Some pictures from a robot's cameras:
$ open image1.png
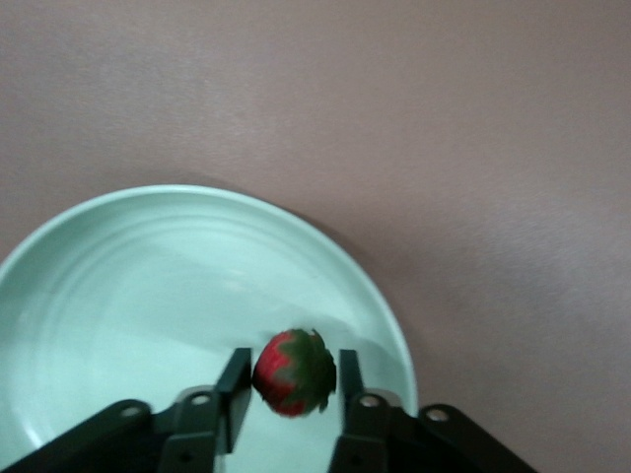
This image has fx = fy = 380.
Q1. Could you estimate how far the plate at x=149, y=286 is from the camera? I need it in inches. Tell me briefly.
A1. Maybe 7.0 inches.

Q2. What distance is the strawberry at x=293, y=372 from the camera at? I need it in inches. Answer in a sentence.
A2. Its depth is about 5.4 inches.

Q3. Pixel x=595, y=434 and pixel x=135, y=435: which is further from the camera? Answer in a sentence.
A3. The farther one is pixel x=595, y=434.

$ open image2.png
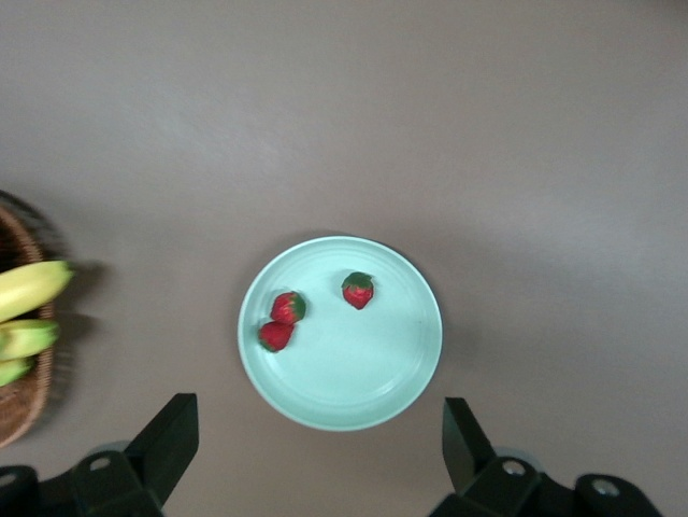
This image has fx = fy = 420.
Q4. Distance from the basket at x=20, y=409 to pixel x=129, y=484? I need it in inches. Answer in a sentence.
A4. My estimate is 17.7 inches.

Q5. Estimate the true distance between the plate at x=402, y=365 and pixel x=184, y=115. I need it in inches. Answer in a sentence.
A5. I'd say 12.8 inches.

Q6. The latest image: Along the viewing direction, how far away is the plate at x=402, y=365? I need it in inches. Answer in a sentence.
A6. It's 16.8 inches away.

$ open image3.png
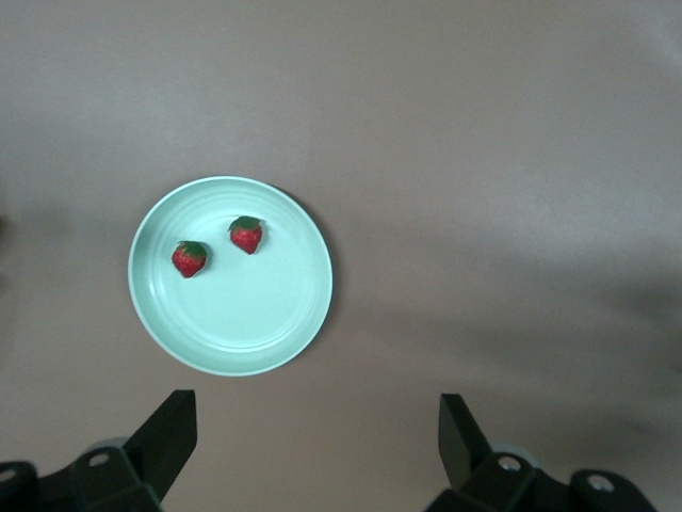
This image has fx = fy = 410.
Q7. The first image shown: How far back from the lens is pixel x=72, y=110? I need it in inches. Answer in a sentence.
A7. It's about 6.8 inches away.

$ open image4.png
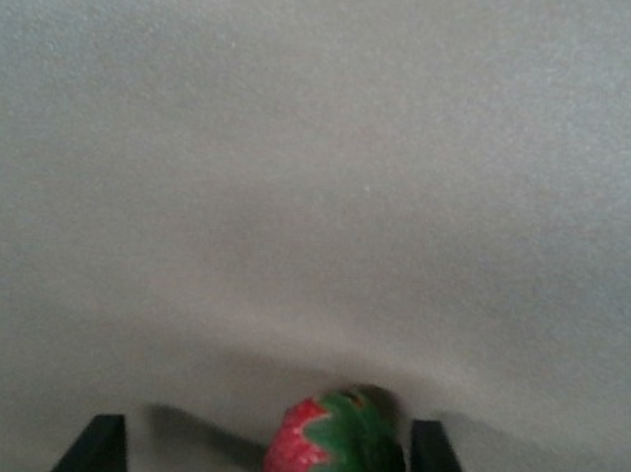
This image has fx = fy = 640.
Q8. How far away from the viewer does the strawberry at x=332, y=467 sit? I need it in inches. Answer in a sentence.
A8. The camera is 5.3 inches from the strawberry at x=332, y=467.

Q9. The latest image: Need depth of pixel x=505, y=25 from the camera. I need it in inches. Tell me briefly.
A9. Roughly 5.3 inches.

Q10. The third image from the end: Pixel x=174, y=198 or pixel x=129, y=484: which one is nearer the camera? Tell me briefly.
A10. Pixel x=129, y=484, it seems.

